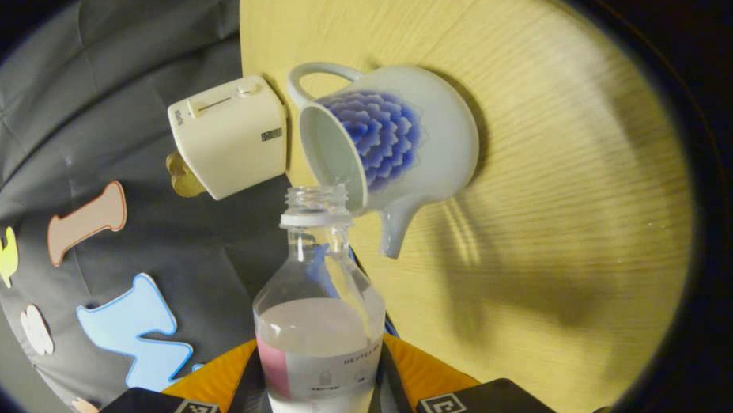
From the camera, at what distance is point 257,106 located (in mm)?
291

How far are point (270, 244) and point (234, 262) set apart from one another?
0.287 ft

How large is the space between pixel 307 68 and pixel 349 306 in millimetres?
153

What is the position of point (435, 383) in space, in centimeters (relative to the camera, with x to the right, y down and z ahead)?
(3.4, 7.9, 7.7)

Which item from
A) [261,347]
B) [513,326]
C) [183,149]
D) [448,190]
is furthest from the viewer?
[183,149]

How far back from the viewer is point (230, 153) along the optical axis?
316mm

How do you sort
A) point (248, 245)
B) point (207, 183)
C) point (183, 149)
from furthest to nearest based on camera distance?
point (248, 245), point (207, 183), point (183, 149)

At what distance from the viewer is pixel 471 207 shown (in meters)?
0.158

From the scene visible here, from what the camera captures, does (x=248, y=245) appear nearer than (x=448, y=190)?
No

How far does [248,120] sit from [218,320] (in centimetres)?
43.7

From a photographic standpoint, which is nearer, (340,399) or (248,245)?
(340,399)

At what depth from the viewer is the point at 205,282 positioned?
1.352 ft

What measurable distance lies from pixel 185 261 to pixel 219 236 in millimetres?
97

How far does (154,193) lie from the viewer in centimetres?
41.4

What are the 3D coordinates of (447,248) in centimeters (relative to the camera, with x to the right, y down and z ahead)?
(6.8, 3.7, 19.9)

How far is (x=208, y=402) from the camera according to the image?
0.050 m

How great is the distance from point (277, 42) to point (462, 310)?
39.4 cm

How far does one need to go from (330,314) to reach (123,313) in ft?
1.943

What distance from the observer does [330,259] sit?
101 millimetres

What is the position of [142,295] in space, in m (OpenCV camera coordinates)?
(-0.463, 0.206, 0.344)

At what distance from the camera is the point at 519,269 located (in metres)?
0.139

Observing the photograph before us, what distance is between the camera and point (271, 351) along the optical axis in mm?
81
